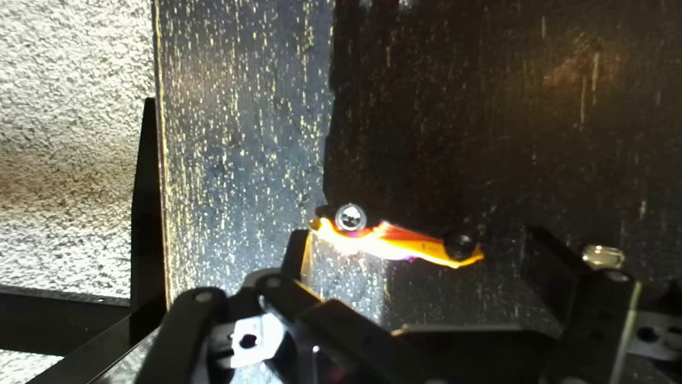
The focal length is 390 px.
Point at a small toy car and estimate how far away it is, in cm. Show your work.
Pixel: (382, 239)
Edge pixels: (315, 219), (474, 261)
Apparent size = √((474 - 315)² + (261 - 219)²) = 164 px
True size ≈ 7.6 cm
Distance = focal length · true size / apparent size = 390 · 7.6 / 164 = 18.1 cm
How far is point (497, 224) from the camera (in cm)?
18.1
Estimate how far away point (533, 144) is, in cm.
17.7
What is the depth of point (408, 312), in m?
0.19
